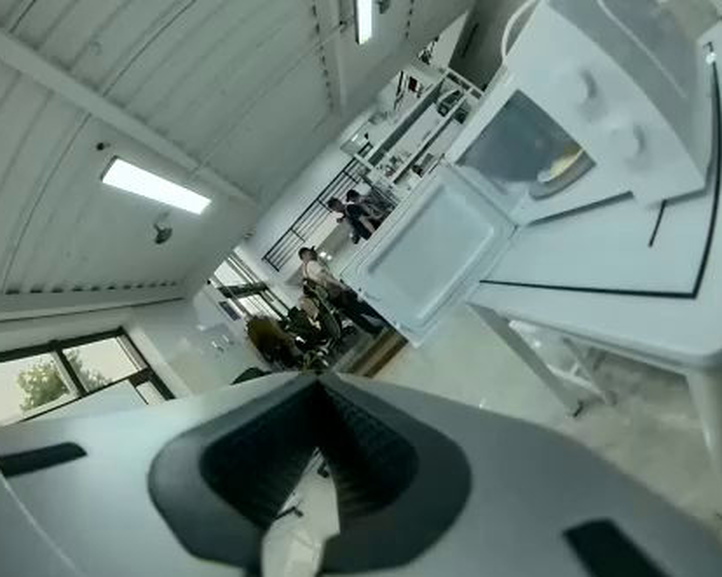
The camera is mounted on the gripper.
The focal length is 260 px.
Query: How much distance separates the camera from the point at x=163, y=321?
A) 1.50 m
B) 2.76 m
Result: B) 2.76 m
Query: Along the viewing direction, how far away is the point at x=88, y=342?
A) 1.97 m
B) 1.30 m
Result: A) 1.97 m
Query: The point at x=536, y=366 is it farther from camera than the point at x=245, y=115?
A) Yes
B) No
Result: B) No
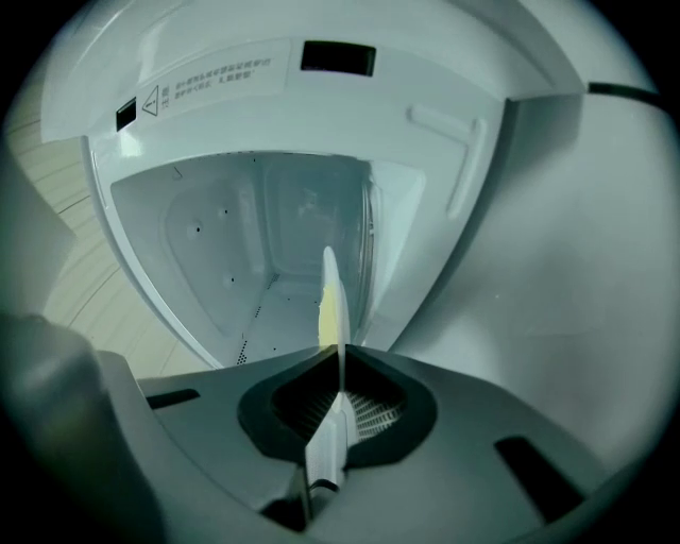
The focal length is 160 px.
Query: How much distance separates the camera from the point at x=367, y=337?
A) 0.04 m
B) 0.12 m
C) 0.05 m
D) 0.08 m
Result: B) 0.12 m
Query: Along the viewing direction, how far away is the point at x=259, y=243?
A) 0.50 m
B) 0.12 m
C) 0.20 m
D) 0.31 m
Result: D) 0.31 m
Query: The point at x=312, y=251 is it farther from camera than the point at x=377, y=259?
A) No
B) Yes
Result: B) Yes
